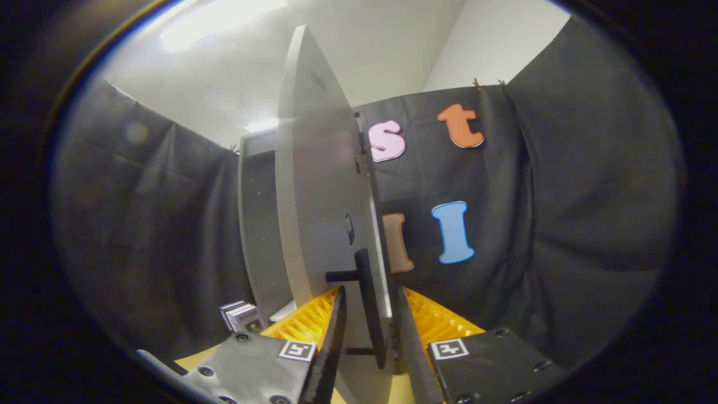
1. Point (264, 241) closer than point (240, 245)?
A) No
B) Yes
B
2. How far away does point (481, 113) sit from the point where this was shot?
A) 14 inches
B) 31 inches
B
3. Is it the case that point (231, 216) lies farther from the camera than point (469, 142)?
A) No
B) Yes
B
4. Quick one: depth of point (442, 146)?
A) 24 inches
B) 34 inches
B
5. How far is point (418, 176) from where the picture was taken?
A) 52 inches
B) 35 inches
B
